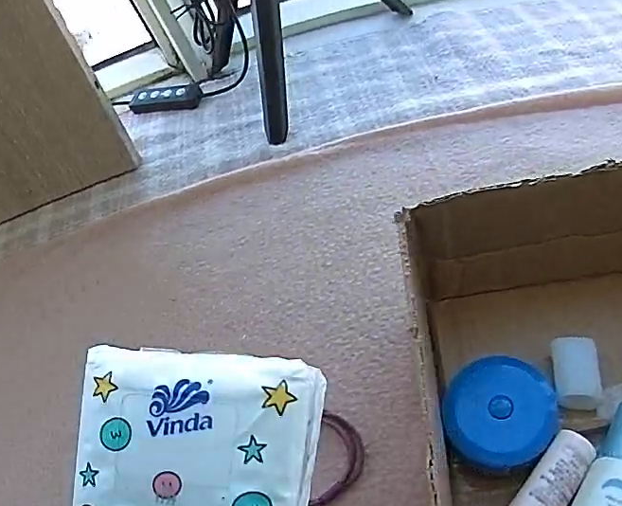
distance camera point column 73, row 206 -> 43.1 cm
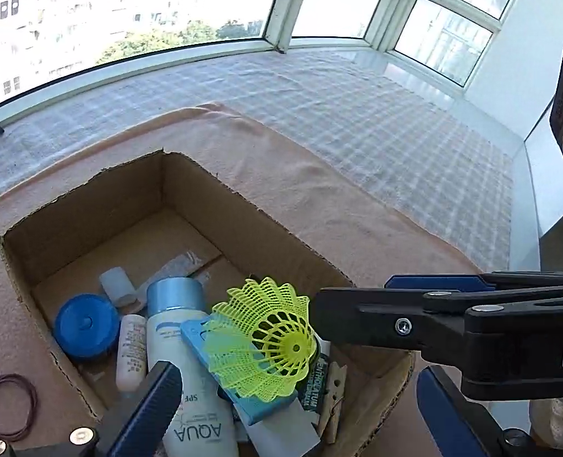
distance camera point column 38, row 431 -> 14.9 cm
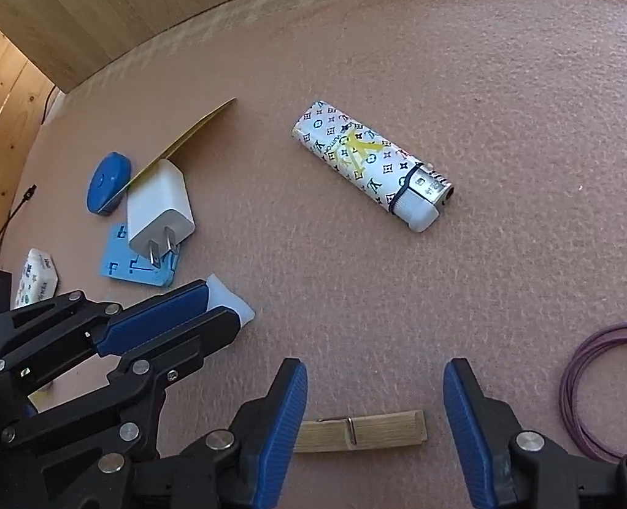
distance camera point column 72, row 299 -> 15.1 cm
